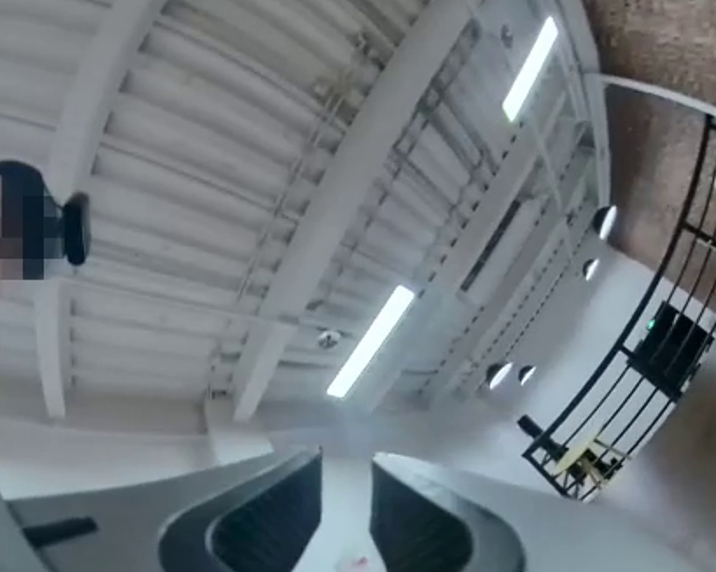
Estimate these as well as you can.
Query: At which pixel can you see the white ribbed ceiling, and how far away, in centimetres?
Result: 223,95, 129 centimetres
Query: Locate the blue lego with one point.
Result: I can't find the blue lego in this picture.
